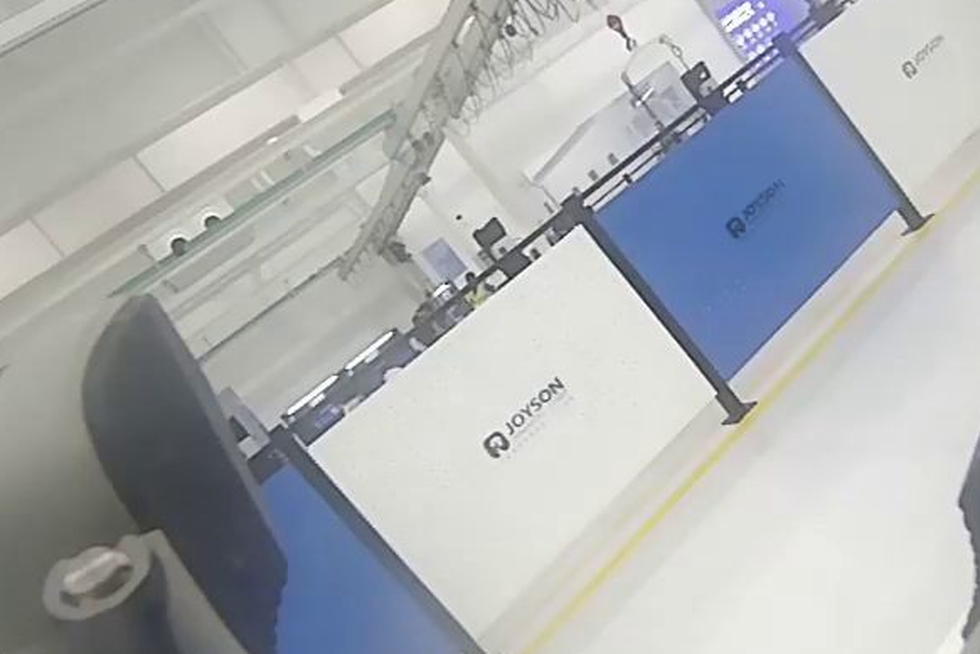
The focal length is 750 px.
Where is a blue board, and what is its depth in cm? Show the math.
Pixel: (768, 198)
Edges: (693, 136), (818, 287)
Apparent size = sqrt((818 - 693)**2 + (287 - 136)**2) = 196 px
True size ~ 77.8 cm
Depth = focal length * true size / apparent size = 750 * 77.8 / 196 = 297.7 cm
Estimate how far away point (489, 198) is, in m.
4.534
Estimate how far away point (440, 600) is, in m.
2.522
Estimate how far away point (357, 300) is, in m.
4.576
